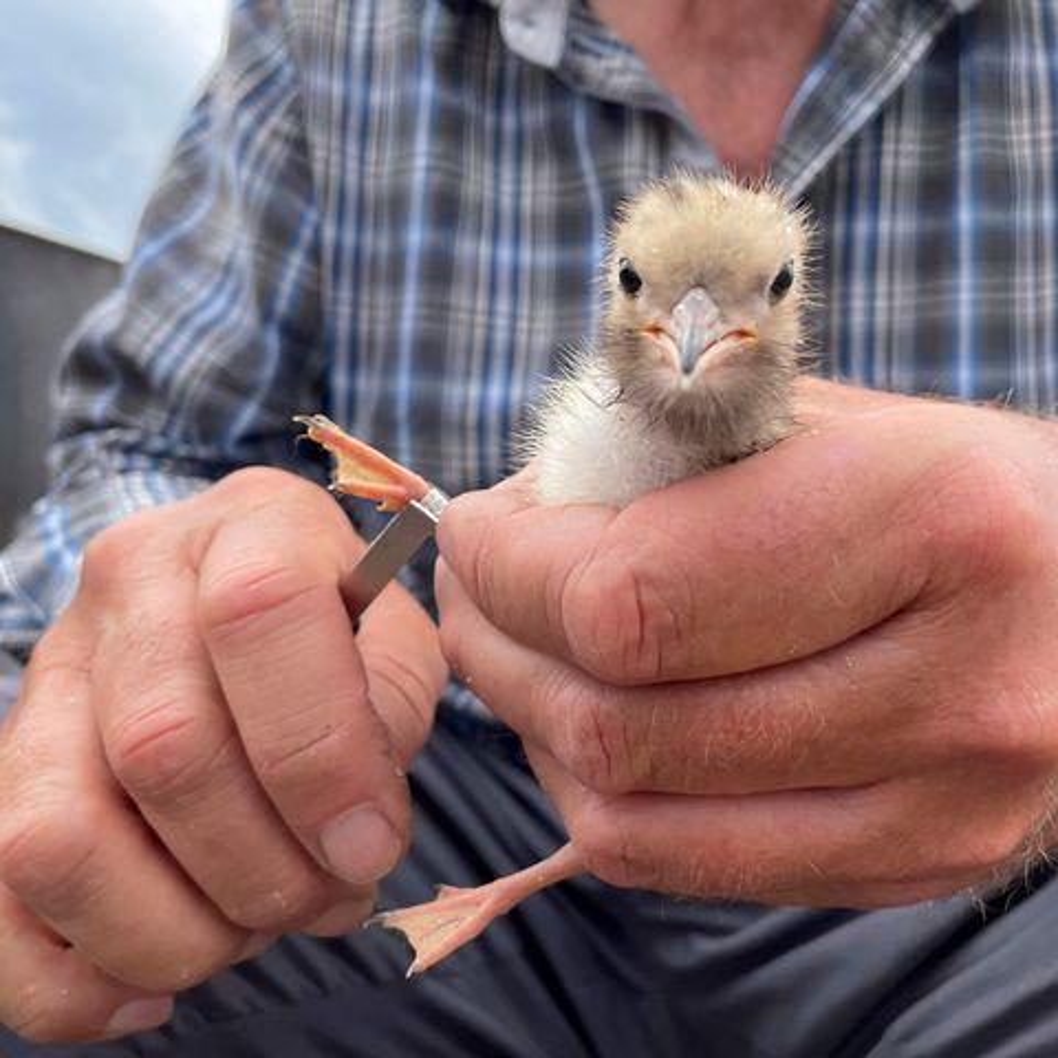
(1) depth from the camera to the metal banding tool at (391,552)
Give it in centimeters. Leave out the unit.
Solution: 33.7
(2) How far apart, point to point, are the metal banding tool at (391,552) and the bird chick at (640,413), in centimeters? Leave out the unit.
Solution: 5.1
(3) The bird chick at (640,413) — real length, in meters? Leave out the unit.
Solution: 0.132
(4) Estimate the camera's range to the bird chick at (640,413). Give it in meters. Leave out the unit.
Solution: 0.317
